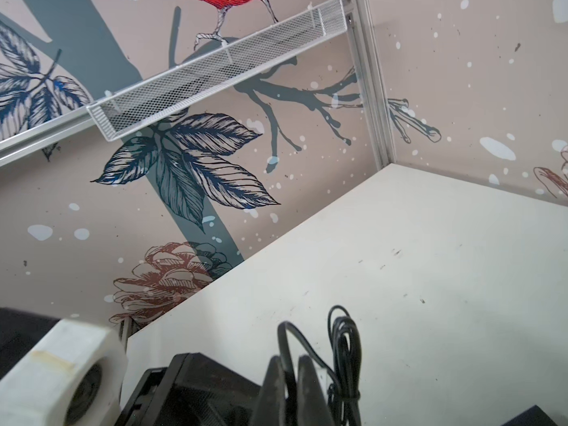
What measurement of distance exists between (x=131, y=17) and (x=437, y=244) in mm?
617

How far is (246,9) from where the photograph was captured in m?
0.528

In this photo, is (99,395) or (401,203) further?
(401,203)

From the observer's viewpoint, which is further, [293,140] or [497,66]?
[293,140]

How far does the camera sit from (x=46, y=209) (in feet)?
1.629

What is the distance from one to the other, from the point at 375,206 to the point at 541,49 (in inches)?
13.10

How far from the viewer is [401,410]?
0.278m

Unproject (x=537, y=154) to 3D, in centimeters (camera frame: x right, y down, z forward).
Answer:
(41.5, -9.1, 43.4)

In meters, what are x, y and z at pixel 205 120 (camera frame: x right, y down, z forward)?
(-0.159, -0.176, 0.557)

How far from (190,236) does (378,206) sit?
41.4cm

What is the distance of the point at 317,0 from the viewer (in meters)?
0.573

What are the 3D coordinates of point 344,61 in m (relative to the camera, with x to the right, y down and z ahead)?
(0.143, -0.333, 0.634)

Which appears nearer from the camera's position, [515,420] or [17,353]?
[17,353]

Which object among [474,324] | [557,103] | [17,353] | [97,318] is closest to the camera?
[17,353]

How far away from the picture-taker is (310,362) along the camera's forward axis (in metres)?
0.088

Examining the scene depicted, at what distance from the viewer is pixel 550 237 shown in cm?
36.2

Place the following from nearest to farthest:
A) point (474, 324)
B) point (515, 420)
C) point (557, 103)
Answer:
point (515, 420), point (474, 324), point (557, 103)

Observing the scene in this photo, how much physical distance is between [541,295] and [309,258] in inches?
13.03

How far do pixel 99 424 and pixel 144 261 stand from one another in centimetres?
53.3

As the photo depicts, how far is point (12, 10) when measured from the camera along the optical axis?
41.0 centimetres

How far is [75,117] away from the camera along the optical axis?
1.452 feet

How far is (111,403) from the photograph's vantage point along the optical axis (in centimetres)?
11.0

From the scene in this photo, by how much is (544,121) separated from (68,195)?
2.644 feet
